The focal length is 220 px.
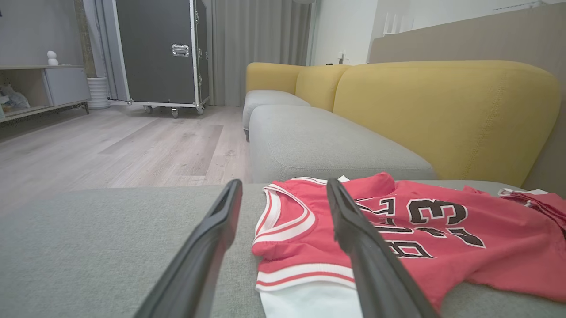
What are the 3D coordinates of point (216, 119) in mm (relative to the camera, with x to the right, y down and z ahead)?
(-767, -574, 2471)

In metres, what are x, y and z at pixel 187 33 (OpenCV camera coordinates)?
(-0.920, -1.309, 2.046)

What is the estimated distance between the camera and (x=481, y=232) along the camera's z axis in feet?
0.94

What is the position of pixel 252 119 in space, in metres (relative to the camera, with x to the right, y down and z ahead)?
(-0.184, -0.303, 1.310)

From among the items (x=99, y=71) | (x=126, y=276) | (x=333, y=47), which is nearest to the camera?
(x=126, y=276)

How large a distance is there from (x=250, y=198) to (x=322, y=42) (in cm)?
292.0

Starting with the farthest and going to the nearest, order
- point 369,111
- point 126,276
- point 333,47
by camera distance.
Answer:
point 333,47 > point 369,111 > point 126,276

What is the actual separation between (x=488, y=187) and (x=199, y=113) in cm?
262.1

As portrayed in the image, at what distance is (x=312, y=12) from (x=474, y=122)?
10.567 feet

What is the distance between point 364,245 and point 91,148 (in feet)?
6.19

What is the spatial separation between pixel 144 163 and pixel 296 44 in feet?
9.51

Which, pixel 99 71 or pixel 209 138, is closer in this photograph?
pixel 209 138

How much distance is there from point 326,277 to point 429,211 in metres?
0.19

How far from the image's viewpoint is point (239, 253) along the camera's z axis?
233 mm

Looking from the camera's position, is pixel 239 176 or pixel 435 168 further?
pixel 239 176

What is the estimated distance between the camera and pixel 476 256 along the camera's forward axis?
0.22m

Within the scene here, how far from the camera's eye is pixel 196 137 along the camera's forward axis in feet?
5.91

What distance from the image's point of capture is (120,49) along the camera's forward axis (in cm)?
198.0

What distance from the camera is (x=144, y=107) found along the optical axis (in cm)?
243.0

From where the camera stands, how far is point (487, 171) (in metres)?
0.65

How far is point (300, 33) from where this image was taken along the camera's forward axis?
320.0 centimetres

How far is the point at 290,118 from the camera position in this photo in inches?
40.99

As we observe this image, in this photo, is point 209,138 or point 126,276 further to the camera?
point 209,138
